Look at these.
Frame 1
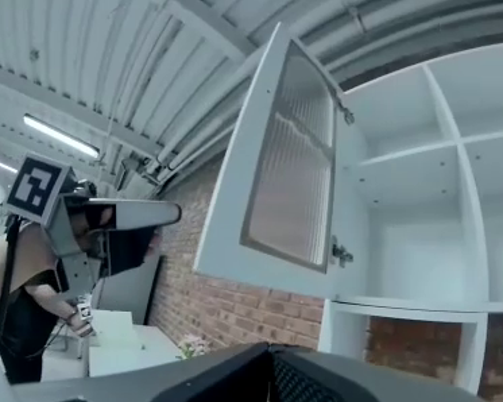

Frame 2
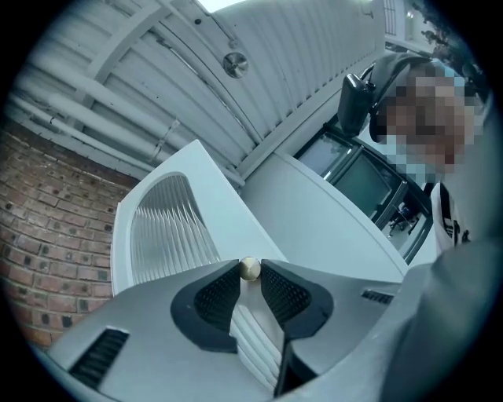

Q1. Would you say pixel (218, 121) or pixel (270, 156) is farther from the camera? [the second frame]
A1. pixel (270, 156)

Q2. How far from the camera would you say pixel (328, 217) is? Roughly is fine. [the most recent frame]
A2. approximately 4ft

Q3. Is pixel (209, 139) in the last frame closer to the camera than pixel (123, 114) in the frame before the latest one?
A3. yep

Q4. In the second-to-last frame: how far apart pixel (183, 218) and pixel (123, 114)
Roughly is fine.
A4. approximately 5ft

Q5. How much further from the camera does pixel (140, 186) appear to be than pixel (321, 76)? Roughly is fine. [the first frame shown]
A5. approximately 9ft

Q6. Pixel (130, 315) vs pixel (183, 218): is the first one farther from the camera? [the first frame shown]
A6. nope

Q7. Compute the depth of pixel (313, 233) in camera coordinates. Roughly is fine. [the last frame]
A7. approximately 4ft

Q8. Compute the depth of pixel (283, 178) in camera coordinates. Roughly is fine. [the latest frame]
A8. approximately 5ft

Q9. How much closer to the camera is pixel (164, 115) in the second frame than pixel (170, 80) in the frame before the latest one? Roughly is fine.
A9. 3ft

